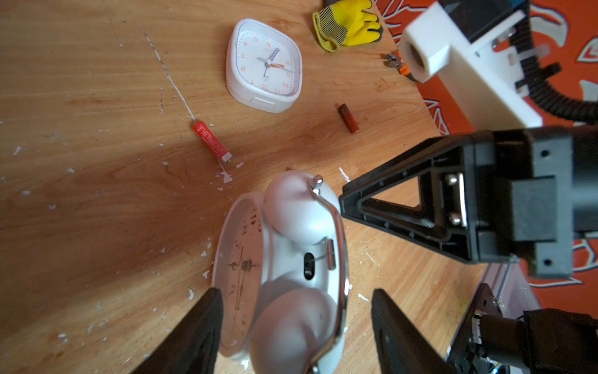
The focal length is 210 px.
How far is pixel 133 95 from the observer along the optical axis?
207 mm

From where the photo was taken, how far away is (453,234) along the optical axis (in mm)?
134

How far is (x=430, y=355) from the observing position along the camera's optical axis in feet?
0.203

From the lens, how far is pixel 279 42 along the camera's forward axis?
0.887ft

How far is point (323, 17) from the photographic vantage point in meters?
0.382

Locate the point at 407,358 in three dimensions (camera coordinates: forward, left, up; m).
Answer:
(0.064, -0.032, -0.051)

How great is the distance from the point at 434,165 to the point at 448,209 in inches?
1.08

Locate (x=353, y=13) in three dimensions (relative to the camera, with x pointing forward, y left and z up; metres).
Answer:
(0.430, -0.105, 0.321)

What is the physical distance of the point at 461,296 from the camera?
14.96 inches

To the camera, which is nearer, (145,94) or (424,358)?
(424,358)

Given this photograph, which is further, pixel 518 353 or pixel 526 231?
pixel 518 353

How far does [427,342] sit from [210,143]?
0.222 metres

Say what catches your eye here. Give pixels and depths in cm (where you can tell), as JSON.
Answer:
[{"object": "square white clock", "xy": [265, 64], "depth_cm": 26.1}, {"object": "red battery", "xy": [212, 142], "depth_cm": 22.0}, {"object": "white twin-bell alarm", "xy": [284, 259]}]

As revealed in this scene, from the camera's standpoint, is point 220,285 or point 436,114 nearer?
point 220,285

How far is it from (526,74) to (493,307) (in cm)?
48.5

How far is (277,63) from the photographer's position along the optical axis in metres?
0.270

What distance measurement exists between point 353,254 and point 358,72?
333 millimetres

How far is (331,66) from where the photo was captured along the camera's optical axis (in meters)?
0.388
